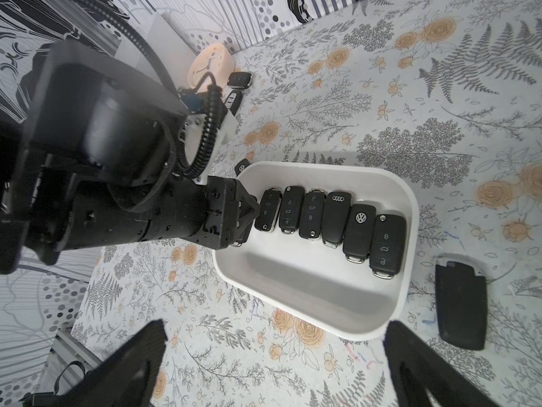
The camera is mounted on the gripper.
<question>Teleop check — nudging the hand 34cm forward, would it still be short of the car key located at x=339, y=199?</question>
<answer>no</answer>
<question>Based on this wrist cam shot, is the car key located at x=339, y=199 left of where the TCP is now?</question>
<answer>no</answer>
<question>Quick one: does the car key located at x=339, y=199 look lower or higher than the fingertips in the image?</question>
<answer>higher</answer>
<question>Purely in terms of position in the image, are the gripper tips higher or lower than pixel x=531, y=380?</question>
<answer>higher</answer>
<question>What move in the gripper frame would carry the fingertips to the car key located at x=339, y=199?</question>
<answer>right by 8.4cm, down by 4.2cm, forward by 20.9cm</answer>
